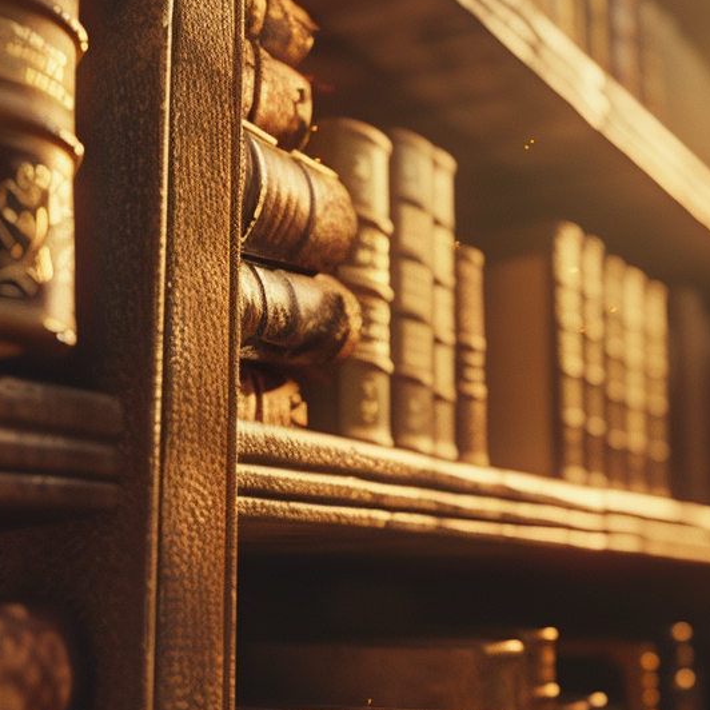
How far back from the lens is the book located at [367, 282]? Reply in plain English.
The scene depth at the book located at [367, 282] is 1.18 m.

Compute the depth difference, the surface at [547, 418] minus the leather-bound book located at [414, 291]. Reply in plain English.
From the viewpoint, the surface at [547, 418] is farther than the leather-bound book located at [414, 291] by approximately 0.25 m.

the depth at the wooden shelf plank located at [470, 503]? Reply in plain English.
Seen from the camera, the wooden shelf plank located at [470, 503] lies at a depth of 1.22 m.

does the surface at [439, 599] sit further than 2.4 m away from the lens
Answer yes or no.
no

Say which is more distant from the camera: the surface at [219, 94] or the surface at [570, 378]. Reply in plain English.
Between the surface at [219, 94] and the surface at [570, 378], the greater distance from the camera belongs to the surface at [570, 378].

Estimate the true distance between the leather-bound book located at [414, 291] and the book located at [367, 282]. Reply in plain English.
distance from the leather-bound book located at [414, 291] to the book located at [367, 282] is roughly 0.08 m

